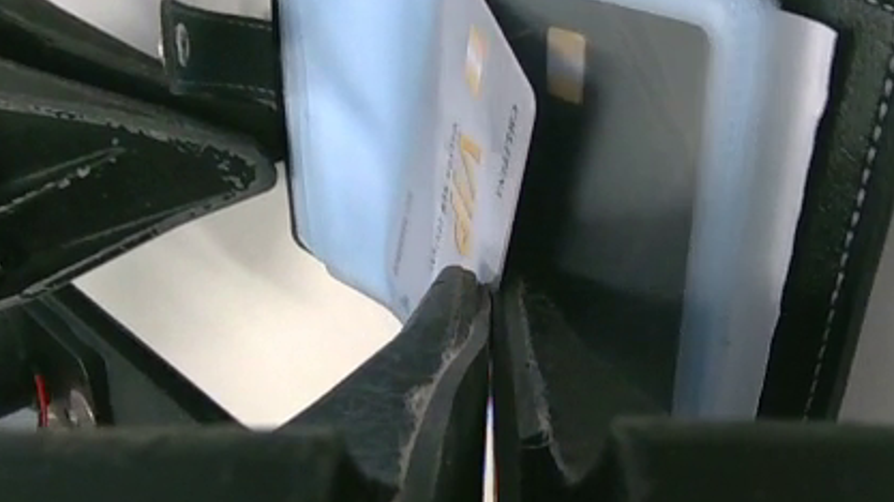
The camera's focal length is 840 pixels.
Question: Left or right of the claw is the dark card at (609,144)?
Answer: Right

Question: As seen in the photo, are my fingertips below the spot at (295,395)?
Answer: No

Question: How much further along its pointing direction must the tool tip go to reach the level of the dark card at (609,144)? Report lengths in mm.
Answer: Roughly 6mm

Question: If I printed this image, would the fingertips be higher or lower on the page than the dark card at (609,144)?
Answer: Lower

